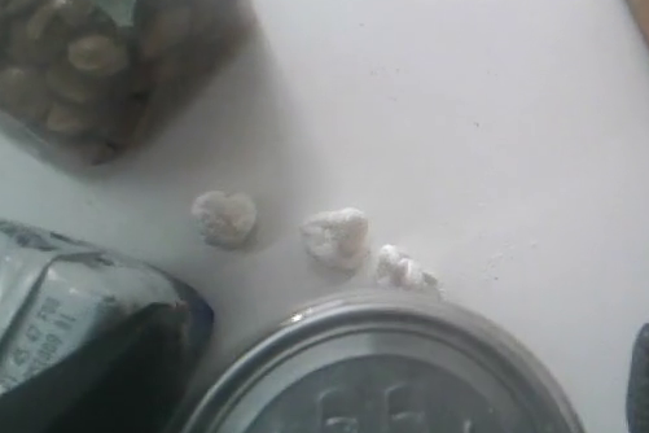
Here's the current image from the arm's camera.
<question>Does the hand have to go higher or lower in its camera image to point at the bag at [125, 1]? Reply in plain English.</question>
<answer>Camera frame says up.</answer>
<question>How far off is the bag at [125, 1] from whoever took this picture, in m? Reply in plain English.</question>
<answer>Somewhere near 0.191 m.</answer>
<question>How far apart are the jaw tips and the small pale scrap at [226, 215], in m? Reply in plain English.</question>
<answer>roughly 0.120 m</answer>
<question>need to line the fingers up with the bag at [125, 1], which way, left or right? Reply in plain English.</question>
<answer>Left for the bag at [125, 1].</answer>
